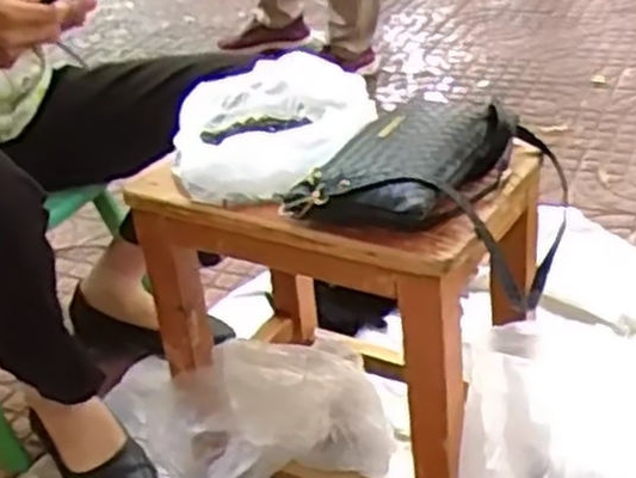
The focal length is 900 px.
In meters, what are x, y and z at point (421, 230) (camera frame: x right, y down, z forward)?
(0.080, -0.007, 0.694)

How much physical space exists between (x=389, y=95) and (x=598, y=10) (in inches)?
24.51

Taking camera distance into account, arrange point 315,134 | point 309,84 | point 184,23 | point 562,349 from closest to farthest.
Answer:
point 315,134 → point 309,84 → point 562,349 → point 184,23

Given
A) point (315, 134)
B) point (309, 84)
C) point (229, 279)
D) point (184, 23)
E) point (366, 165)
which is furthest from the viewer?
point (184, 23)

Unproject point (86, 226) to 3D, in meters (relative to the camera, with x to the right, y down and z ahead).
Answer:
(-0.386, -0.021, 1.517)

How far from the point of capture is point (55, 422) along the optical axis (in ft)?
3.32

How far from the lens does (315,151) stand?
0.73m

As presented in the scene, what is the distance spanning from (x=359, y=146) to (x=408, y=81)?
1160 millimetres

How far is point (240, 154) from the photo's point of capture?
2.363 feet

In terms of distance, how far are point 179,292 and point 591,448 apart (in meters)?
0.47

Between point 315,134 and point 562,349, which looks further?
point 562,349

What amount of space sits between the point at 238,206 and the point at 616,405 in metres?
0.53

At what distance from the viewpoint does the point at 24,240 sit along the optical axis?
0.82 meters

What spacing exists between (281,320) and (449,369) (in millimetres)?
363

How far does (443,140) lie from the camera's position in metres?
0.72

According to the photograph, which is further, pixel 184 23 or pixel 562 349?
pixel 184 23

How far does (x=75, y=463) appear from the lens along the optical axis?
1005 mm

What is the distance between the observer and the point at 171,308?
32.81 inches

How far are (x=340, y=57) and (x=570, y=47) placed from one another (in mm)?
514

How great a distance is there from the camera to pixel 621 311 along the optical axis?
3.678ft

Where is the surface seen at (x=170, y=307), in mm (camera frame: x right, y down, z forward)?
(-136, 63, 833)

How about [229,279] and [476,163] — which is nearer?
[476,163]

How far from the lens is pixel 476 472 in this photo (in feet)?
2.42
